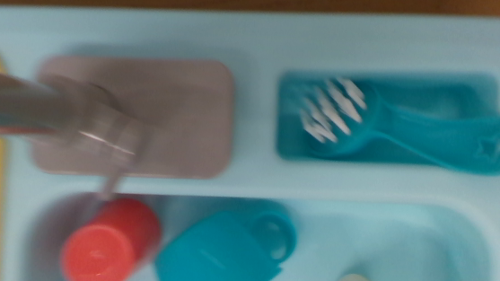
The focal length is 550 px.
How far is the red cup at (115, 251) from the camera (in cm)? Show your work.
Physical span ≈ 2.9 cm
Opposite edges: (88, 224), (133, 269)
Apparent span = √((133 − 88)² + (269 − 224)²) = 64 px
Distance = focal length × physical span / apparent span = 550 × 2.9 / 64 = 24.9 cm
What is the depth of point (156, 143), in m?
0.221
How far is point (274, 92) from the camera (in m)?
0.234
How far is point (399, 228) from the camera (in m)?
0.292
